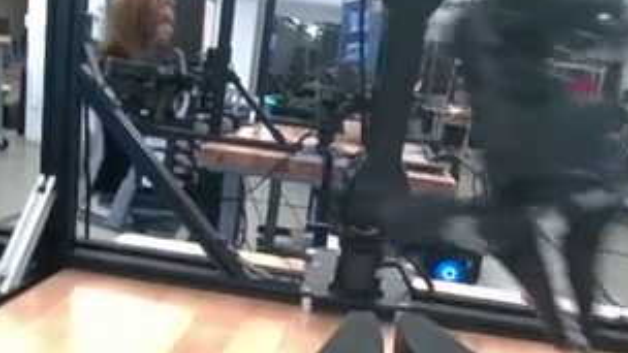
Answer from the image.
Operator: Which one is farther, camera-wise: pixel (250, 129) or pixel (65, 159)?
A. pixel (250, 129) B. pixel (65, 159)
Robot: A
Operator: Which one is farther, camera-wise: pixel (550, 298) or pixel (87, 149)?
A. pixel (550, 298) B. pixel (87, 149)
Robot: B
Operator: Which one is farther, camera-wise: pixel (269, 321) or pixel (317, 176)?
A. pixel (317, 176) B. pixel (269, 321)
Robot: A
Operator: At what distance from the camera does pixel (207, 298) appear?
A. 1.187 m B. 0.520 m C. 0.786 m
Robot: C
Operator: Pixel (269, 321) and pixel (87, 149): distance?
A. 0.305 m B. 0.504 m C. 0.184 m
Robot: A
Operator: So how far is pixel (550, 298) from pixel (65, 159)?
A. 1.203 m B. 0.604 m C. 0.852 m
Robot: B
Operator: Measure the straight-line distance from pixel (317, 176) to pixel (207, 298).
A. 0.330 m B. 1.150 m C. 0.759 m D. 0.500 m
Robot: B
